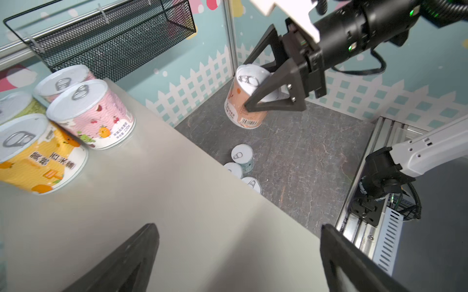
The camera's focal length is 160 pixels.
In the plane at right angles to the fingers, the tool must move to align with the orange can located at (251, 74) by 0.024 metres right and 0.060 metres up.
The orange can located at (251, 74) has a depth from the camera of 0.248 metres.
